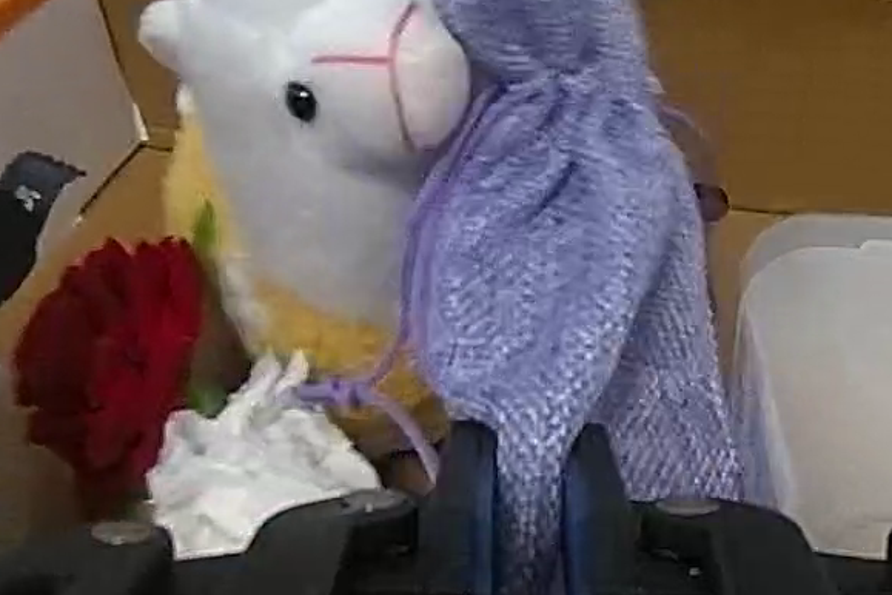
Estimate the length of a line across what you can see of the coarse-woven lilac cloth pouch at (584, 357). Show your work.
Real span ≈ 4.2 cm
Edge pixels: (409, 340), (720, 371)
Apparent span = sqrt((720 - 409)^2 + (371 - 340)^2) = 313 px
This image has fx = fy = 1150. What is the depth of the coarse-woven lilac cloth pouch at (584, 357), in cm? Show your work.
Distance = focal length * real span / apparent span = 1150 * 4.2 / 313 = 15.4 cm
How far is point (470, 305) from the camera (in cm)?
15.4
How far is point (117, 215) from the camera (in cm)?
32.7
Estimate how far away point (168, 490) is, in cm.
18.8
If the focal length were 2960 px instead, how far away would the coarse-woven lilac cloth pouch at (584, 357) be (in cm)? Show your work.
Distance = focal length * real span / apparent span = 2960 * 4.2 / 313 = 39.7 cm
